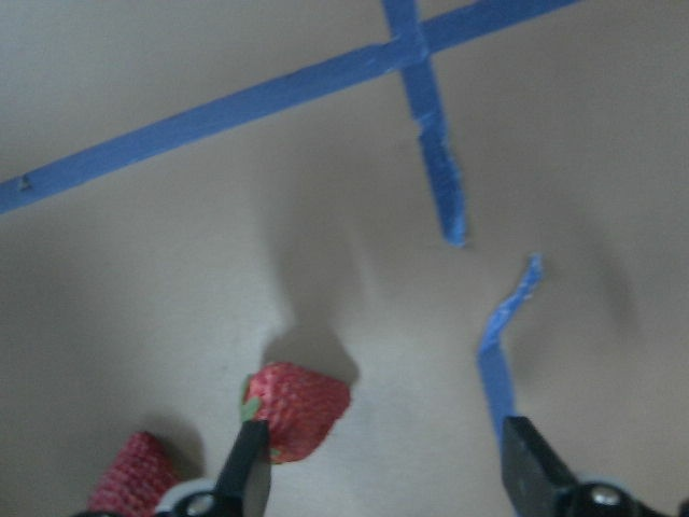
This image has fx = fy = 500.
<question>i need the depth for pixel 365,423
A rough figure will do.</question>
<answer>Around 180 mm</answer>
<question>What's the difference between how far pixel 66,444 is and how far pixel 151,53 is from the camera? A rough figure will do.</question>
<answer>Around 34 mm</answer>
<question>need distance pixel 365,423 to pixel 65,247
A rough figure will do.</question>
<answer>Around 126 mm</answer>
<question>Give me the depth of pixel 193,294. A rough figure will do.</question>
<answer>Around 178 mm</answer>
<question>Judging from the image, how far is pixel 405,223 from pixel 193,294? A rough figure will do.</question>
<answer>Around 79 mm</answer>
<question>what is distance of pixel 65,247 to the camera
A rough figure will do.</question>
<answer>Around 180 mm</answer>
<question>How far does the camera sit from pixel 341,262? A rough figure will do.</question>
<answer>Around 170 mm</answer>
